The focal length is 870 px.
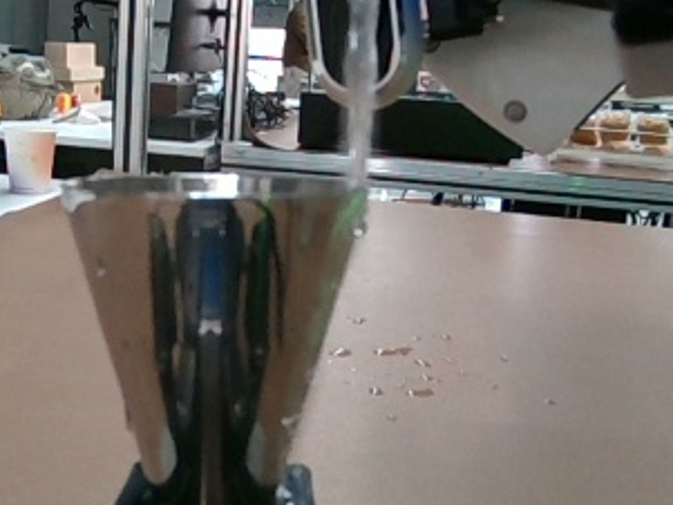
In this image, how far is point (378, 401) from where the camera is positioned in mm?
525

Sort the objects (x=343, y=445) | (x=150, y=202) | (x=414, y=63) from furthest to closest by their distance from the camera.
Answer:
(x=343, y=445) → (x=414, y=63) → (x=150, y=202)

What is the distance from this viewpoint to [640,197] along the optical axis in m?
1.832

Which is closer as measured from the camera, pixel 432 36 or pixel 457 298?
pixel 432 36

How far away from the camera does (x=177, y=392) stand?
0.375 ft

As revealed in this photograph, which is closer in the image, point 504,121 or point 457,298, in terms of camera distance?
point 504,121

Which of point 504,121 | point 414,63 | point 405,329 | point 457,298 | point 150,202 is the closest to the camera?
point 150,202

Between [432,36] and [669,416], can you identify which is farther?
[669,416]

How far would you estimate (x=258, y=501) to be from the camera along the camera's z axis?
0.125m

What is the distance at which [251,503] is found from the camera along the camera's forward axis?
0.124m

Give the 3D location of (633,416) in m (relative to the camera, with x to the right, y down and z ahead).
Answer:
(0.177, 0.098, 0.535)

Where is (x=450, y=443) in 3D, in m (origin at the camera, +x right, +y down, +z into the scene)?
(0.060, 0.102, 0.474)

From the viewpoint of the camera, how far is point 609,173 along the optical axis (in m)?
1.928

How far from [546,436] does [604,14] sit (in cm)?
32.3

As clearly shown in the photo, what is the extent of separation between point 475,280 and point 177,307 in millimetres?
743

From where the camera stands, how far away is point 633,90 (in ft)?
0.560

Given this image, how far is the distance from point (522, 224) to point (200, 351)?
1084 mm

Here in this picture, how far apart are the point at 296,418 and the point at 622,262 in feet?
2.985

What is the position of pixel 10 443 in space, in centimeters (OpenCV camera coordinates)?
(-16.2, 9.5, 42.2)

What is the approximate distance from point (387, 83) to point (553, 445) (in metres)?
0.320

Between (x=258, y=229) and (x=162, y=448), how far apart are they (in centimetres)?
3.5

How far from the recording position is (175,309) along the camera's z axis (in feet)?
0.358

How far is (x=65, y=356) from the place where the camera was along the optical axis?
0.546m
